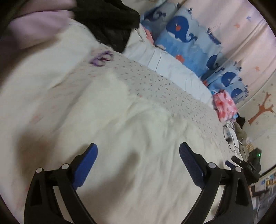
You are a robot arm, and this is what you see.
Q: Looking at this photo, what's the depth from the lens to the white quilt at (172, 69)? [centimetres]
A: Approx. 66.4 cm
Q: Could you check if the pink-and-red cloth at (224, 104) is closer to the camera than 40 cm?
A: No
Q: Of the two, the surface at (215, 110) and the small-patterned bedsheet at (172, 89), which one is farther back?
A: The surface at (215, 110)
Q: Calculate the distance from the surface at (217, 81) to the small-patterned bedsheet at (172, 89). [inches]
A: Approx. 27.5 in
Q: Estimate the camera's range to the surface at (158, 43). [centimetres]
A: Approx. 71.7 cm
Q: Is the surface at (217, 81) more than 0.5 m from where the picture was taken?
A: Yes
